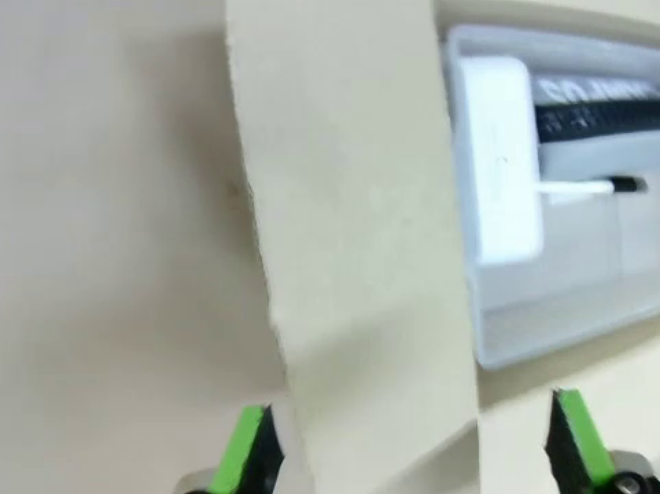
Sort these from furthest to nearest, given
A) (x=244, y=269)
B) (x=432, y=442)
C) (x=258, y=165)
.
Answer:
(x=244, y=269) > (x=432, y=442) > (x=258, y=165)

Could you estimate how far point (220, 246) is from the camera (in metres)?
0.330

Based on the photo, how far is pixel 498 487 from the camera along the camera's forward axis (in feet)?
0.987

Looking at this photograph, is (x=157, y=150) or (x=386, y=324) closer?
(x=386, y=324)

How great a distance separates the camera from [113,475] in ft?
1.055

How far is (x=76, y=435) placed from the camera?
0.312 m

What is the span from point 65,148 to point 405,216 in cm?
22.7

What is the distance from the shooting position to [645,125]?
0.339 metres

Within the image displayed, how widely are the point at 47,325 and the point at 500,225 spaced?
307 millimetres

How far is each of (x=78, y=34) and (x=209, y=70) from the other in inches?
3.85

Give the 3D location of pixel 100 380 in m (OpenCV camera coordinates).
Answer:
(-0.162, 0.091, 0.315)

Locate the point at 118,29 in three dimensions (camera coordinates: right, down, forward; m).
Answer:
(-0.145, -0.147, 0.296)

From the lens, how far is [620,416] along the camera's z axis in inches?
12.64

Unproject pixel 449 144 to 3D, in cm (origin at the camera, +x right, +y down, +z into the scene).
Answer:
(6.2, -5.4, 25.2)

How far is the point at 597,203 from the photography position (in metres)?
0.406

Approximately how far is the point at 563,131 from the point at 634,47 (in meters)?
0.109

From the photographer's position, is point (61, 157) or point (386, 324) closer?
point (386, 324)

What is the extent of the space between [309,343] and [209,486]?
0.310ft

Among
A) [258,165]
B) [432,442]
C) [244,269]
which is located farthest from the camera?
[244,269]

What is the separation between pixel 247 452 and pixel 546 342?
0.284 metres

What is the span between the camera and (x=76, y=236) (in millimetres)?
304

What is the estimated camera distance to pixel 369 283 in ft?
0.733

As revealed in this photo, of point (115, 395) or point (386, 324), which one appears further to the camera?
point (115, 395)
